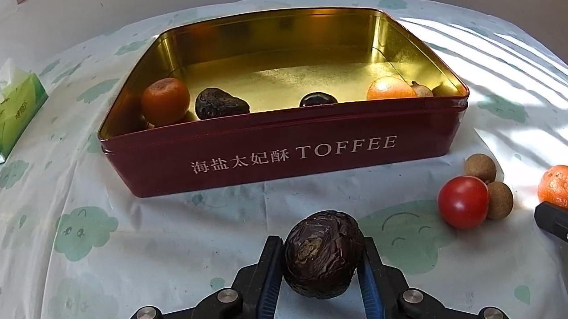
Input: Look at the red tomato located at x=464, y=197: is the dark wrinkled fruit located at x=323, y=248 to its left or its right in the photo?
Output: left
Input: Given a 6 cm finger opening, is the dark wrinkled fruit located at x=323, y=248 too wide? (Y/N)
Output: N
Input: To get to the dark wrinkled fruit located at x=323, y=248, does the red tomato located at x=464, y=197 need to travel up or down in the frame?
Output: down
